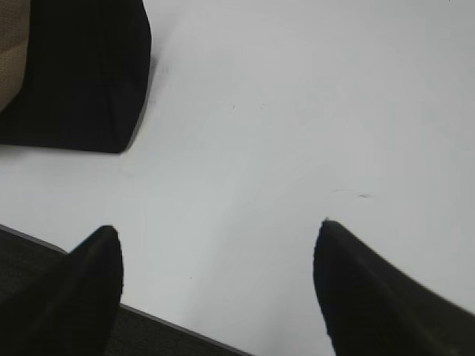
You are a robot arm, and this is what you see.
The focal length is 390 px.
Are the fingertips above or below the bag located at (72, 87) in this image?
In the image, the fingertips are below the bag located at (72, 87).
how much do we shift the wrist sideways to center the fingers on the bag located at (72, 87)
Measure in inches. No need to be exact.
5 inches left, approximately.
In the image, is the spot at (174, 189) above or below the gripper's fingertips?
The spot at (174, 189) appears above the gripper's fingertips in the image.
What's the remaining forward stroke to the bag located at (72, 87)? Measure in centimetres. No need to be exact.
Approximately 22 centimetres.
